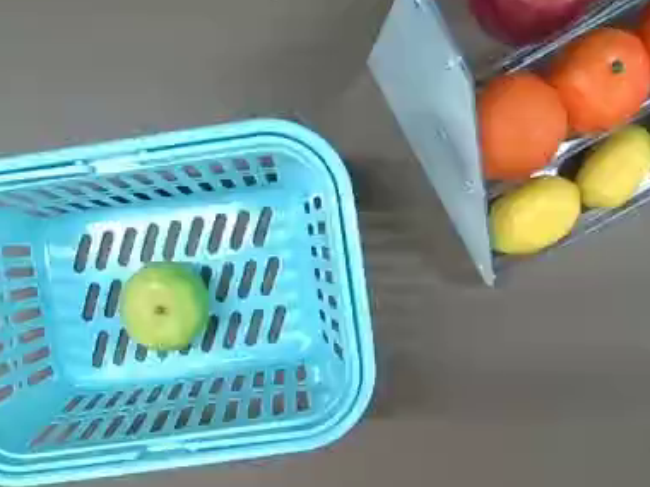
Operator: The green apple narrower than 140 mm?
Robot: Yes
Operator: which way should the green apple move sideways to be horizontally centered in the image? one word please.
Robot: Right
